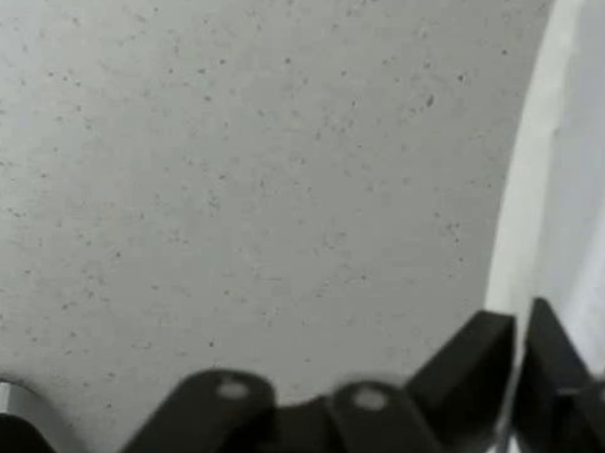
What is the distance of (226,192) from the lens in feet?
1.710

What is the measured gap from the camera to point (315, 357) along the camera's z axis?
23.77 inches

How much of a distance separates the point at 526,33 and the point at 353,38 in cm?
9.7

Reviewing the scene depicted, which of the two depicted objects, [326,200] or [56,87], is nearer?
[56,87]

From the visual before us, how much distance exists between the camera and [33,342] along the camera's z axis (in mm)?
557

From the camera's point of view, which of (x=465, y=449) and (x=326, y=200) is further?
(x=326, y=200)

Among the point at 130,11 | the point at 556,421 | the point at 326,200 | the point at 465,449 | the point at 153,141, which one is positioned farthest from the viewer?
the point at 326,200

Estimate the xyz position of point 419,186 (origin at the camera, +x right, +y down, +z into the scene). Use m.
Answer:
(0.069, -0.024, 0.541)

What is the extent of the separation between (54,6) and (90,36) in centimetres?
2.2

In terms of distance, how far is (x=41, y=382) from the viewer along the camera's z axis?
575 millimetres

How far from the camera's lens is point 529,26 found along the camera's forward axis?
495 millimetres

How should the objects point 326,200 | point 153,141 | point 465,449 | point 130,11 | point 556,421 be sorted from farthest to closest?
point 326,200 > point 153,141 > point 130,11 > point 556,421 > point 465,449

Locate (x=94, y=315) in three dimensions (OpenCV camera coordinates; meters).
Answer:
(-0.125, 0.054, 0.554)

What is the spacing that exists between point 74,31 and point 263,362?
24.9 cm

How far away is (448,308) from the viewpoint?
1.967 feet

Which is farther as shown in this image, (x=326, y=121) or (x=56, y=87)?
(x=326, y=121)

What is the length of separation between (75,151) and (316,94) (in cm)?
13.2

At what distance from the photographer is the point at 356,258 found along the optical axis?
56.4cm

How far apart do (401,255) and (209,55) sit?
0.589 feet

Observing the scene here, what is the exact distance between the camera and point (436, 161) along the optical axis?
1.749 feet

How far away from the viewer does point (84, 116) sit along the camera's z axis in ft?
1.574

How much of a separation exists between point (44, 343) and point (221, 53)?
0.216m

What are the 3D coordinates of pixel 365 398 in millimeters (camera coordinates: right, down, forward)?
(9, 24, 124)
